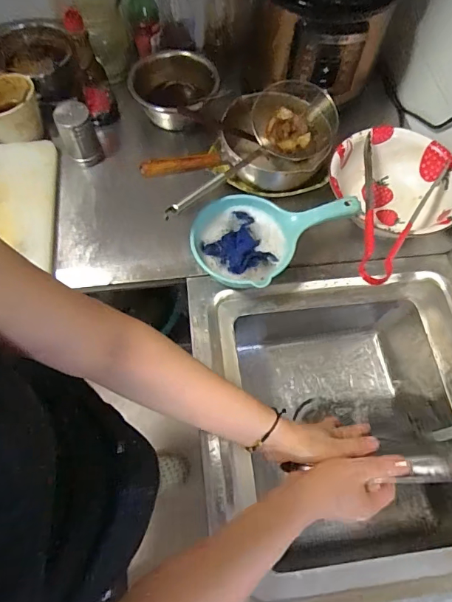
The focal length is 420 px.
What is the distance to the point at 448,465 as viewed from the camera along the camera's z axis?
17.45 inches

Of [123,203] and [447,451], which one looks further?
[123,203]

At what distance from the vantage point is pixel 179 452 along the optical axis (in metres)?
1.28

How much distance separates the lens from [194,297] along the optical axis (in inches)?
27.20

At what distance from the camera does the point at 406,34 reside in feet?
2.43

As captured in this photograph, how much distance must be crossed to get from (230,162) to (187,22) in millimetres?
387

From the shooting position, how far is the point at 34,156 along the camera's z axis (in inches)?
29.75

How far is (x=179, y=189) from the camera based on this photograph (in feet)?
2.48

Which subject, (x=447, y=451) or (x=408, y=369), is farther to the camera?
(x=408, y=369)

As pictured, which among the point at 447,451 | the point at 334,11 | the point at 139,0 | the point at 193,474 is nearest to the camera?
the point at 447,451

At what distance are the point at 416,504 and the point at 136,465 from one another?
477mm

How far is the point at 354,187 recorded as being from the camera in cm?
77.8

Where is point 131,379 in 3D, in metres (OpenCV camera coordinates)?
(-0.091, 0.075, 0.415)

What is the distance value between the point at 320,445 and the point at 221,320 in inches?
10.35

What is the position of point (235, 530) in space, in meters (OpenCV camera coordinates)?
(0.009, 0.209, 0.405)

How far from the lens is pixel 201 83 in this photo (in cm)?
83.5

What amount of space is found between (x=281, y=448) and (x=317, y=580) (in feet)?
0.72

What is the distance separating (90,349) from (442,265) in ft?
2.00

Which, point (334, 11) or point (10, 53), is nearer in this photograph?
point (334, 11)

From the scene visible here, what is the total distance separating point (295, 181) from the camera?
73.2cm

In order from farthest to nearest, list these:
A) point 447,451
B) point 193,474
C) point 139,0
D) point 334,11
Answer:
point 193,474
point 139,0
point 334,11
point 447,451

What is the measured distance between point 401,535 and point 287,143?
686 mm

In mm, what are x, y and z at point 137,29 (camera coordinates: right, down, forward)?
(-169, -521, 775)
